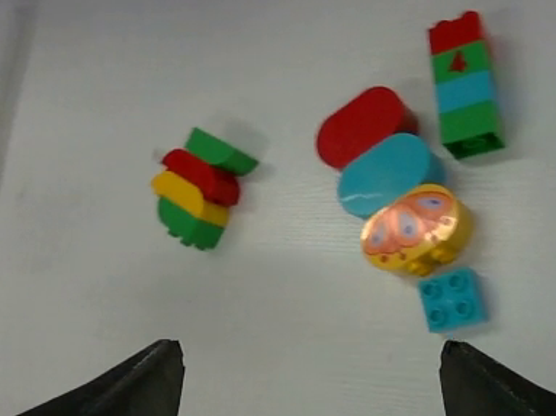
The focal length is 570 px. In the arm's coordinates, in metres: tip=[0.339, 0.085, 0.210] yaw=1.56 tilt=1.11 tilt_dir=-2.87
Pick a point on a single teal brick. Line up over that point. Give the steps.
Single teal brick: pixel (450, 300)
Going straight down, the gripper lands at: (493, 365)
Offset right in the image ≈ -0.017 m
Offset up in the image ≈ 0.036 m
Image right, in the arm's axes = (cos(yaw), sin(yaw)) = (cos(1.56), sin(1.56)) = (0.011, 1.000)
Image up, in the arm's axes = (-sin(yaw), cos(yaw)) = (-1.000, 0.011)
Move = offset right × image right + offset up × image up = -0.017 × (0.011, 1.000) + 0.036 × (-1.000, 0.011) = (-0.036, -0.017) m
Goal = tip + move = (0.339, 0.085) + (-0.036, -0.017) = (0.303, 0.068) m
Length of the move = √((-0.036)² + (-0.017)²) = 0.040 m
Lined up already (within 0.02 m)? 0.040 ≥ 0.02, so no
